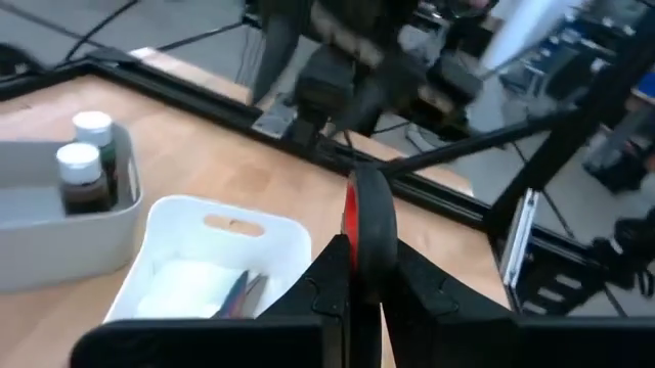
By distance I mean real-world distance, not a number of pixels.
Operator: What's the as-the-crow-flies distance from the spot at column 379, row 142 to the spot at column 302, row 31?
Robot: 48.7 centimetres
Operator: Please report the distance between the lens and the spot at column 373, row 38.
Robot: 20.9 centimetres
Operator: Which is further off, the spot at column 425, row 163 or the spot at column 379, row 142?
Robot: the spot at column 379, row 142
